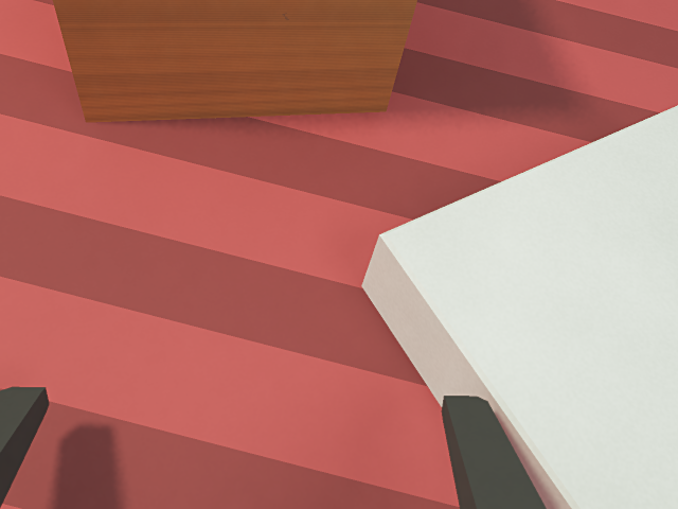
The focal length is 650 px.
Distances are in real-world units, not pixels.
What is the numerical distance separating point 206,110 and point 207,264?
41 mm

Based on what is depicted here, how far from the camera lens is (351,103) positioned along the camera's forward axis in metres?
0.162

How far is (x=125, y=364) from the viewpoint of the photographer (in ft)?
0.401

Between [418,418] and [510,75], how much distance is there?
103mm

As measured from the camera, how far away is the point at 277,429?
12.0 centimetres

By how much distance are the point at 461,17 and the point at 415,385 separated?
11.6cm

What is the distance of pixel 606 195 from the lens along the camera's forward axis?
5.23 inches

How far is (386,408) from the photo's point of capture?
125 millimetres

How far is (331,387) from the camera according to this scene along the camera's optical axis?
4.94 inches

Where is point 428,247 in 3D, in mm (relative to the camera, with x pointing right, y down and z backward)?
(16, -1, -120)

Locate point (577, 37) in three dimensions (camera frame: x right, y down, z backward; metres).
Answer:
(0.071, -0.064, -0.194)

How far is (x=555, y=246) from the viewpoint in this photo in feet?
0.407

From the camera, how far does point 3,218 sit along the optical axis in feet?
0.443

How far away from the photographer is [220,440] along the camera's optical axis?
0.117 meters

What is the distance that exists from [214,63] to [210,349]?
0.063 m

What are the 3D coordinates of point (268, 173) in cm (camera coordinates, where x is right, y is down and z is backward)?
(-1.6, -1.9, -15.1)
